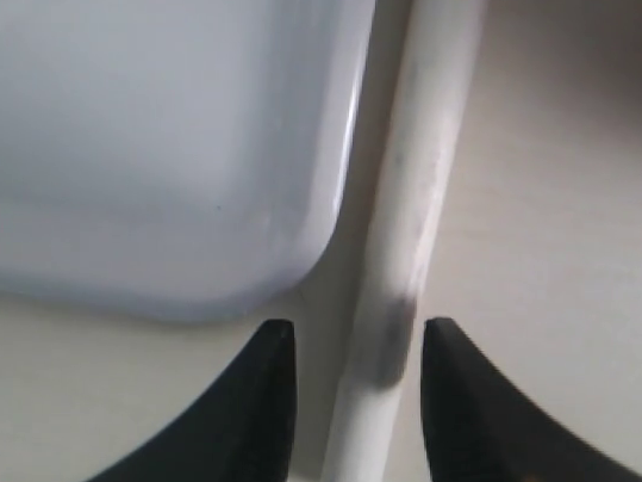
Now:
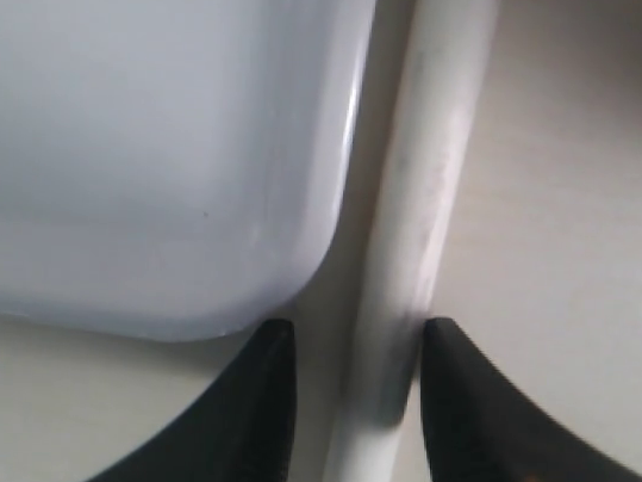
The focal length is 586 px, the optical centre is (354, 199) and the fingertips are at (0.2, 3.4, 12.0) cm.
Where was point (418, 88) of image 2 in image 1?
[412, 94]
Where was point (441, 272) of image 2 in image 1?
[433, 262]
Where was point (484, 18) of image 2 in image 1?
[470, 32]
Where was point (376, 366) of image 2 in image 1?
[374, 346]
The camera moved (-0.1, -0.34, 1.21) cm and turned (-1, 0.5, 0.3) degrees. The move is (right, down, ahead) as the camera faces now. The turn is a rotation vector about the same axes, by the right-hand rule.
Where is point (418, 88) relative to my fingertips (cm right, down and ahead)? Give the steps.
Match in image 1: (412, 94)
Lens distortion: small
Corrected for the turn = (412, 94) rotated by (1, -0.5, -0.3) degrees = (406, 83)
Disparity in x = 406 - 418 = -12 px
Pixels from centre = 406 - 354 = 52 px
Depth = (focal length * move right - pixels from centre * move ahead) / disparity = (586 * (-0.1) - 52 * 1.21) / (-12) = (-58.6 - 62.92) / (-12) = -121.52 / (-12) = 10.1 cm
Right of the camera = (x - centre x) * depth / focal length = (418 - 354) * 10.1 / 586 = 1.1 cm
Down from the camera = (y - centre y) * depth / focal length = (88 - 199) * 10.1 / 586 = -1.9 cm
Offset = (right, down, depth) - fingertips = (1.1, -1.9, 10.1) - (0.2, 3.4, 12.0) = (0.9, -5.3, -1.9) cm
Would closing now pinch that exact spot? no
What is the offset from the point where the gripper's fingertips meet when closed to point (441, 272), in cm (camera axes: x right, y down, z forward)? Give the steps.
Match in image 1: (433, 262)
Lens distortion: small
Corrected for the turn = (433, 262) rotated by (1, -0.5, -0.3) degrees = (428, 251)
Disparity in y = 251 - 272 = -21 px
Pixels from centre = 251 - 199 = 52 px
Depth = (focal length * move down - pixels from centre * move ahead) / disparity = (586 * (-0.34) - 52 * 1.21) / (-21) = (-199.24 - 62.92) / (-21) = -262.16 / (-21) = 12.5 cm
Right of the camera = (x - centre x) * depth / focal length = (441 - 354) * 12.5 / 586 = 1.9 cm
Down from the camera = (y - centre y) * depth / focal length = (272 - 199) * 12.5 / 586 = 1.6 cm
Offset = (right, down, depth) - fingertips = (1.9, 1.6, 12.5) - (0.2, 3.4, 12.0) = (1.7, -1.8, 0.5) cm
Would closing now pinch that exact spot? maybe
